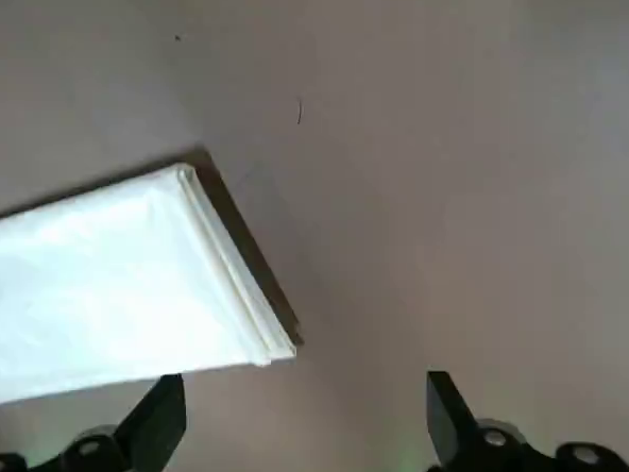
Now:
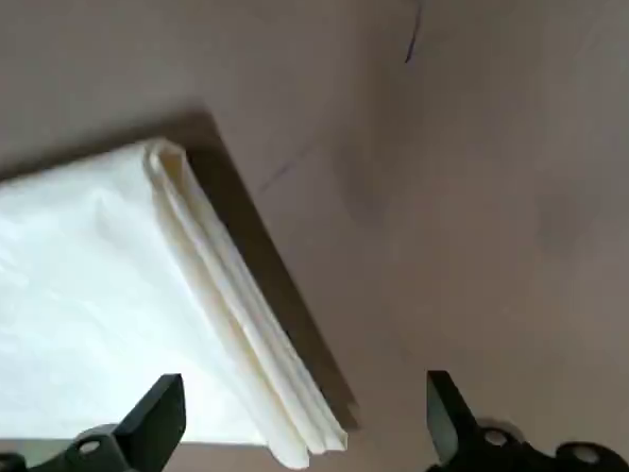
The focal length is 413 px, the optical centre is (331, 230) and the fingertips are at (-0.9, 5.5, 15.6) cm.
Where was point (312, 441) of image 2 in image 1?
[275, 350]
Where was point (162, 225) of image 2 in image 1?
[188, 215]
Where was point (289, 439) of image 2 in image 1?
[260, 348]
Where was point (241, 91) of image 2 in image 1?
[221, 136]
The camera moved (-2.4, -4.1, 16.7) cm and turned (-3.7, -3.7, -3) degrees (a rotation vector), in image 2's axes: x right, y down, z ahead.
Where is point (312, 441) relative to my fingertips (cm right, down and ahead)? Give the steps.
In image 1: (275, 350)
Lens distortion: small
With the camera's turn undone = (275, 350) rotated by (3.7, 3.7, 3) degrees = (297, 319)
Disparity in y = 319 - 441 = -122 px
Pixels from centre = 319 - 230 = 89 px
Depth = (focal length · move down - pixels from centre · move ahead) / disparity = (413 · (-4.1) - 89 · 16.7) / (-122) = (-1693.3 - 1486.3) / (-122) = -3179.6 / (-122) = 26.1 cm
Right of the camera ≈ -1.2 cm
Down from the camera ≈ 13.5 cm
From the fingertips = (right, down, depth) - fingertips = (-1.2, 13.5, 26.1) - (-0.9, 5.5, 15.6) = (-0.3, 8.0, 10.5) cm
Between the fingers? no
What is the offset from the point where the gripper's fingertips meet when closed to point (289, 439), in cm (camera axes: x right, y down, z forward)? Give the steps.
In image 1: (260, 348)
Lens distortion: small
With the camera's turn undone = (260, 348) rotated by (3.7, 3.7, 3) degrees = (283, 316)
Disparity in y = 316 - 439 = -123 px
Pixels from centre = 316 - 230 = 86 px
Depth = (focal length · move down - pixels from centre · move ahead) / disparity = (413 · (-4.1) - 86 · 16.7) / (-123) = (-1693.3 - 1436.2) / (-123) = -3129.5 / (-123) = 25.4 cm
Right of the camera = (x - centre x) · depth / focal length = (289 - 331) · 25.4 / 413 = -2.6 cm
Down from the camera = (y - centre y) · depth / focal length = (439 - 230) · 25.4 / 413 = 12.9 cm
From the fingertips = (right, down, depth) - fingertips = (-2.6, 12.9, 25.4) - (-0.9, 5.5, 15.6) = (-1.7, 7.4, 9.8) cm
Between the fingers? no
